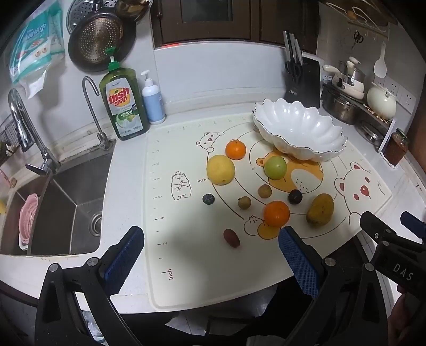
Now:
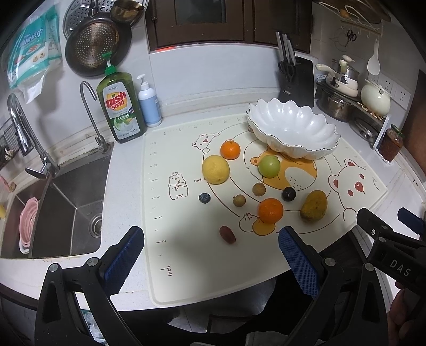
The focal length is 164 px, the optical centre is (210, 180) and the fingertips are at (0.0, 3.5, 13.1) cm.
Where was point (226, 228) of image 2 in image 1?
[230, 231]
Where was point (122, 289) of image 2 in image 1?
[121, 290]
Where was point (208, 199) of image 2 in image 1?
[212, 200]
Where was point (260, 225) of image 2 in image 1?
[265, 228]
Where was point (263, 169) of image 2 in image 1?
[269, 171]
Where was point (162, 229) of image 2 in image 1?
[164, 231]
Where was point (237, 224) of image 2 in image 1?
[242, 227]
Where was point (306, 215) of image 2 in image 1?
[312, 220]
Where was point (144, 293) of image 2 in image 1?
[144, 297]
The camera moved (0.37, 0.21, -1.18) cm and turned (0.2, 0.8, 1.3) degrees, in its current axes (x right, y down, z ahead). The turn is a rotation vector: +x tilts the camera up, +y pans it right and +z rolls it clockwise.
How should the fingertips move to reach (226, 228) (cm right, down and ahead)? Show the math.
Match in image 1: (230, 231)
Lens distortion: small
Corrected for the turn = (230, 231) rotated by (-0.2, -0.8, -1.3) degrees = (229, 231)
Disparity in x = 229 - 226 = 3 px, too small to triangulate
Depth by eye ~ 26.0 cm
Right of the camera ~ 2.5 cm
Down from the camera ~ 7.8 cm
From the fingertips = (right, down, depth) - fingertips = (2.5, 7.8, 26.0) - (0.0, 3.5, 13.1) = (2.5, 4.3, 12.9) cm
Would closing now pinch that exact spot? no
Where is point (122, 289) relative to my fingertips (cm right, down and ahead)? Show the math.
Match in image 1: (121, 290)
Lens distortion: too large to triangulate
Depth by eye ~ 20.1 cm
Right of the camera ~ -15.0 cm
Down from the camera ~ 18.3 cm
From the fingertips = (right, down, depth) - fingertips = (-15.0, 18.3, 20.1) - (0.0, 3.5, 13.1) = (-15.0, 14.8, 7.0) cm
Would closing now pinch that exact spot? no
